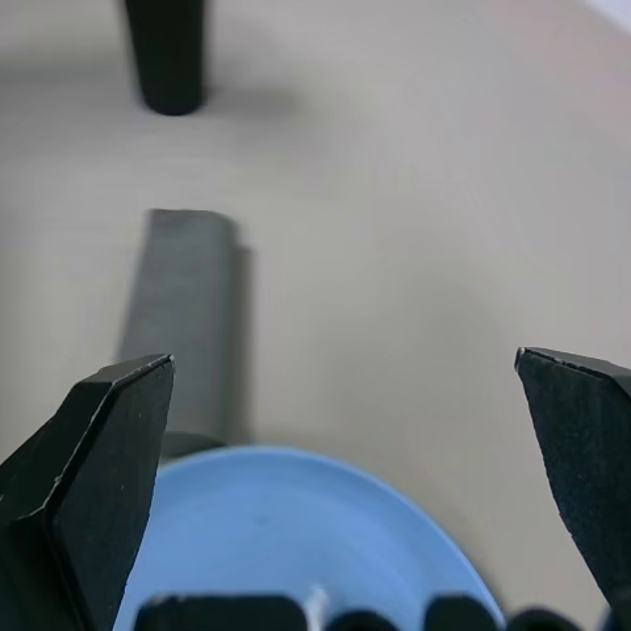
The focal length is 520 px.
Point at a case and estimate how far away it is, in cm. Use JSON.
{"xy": [179, 317], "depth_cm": 27.0}
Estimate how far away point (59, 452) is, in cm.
6.5
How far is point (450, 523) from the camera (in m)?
0.231
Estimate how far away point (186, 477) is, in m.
0.225
